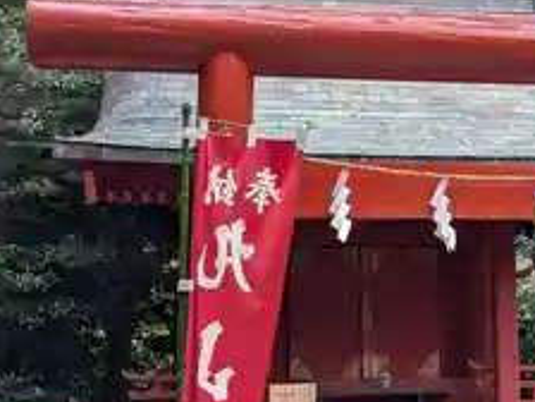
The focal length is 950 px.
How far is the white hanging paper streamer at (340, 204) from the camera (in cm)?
371.9
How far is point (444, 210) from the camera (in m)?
3.88
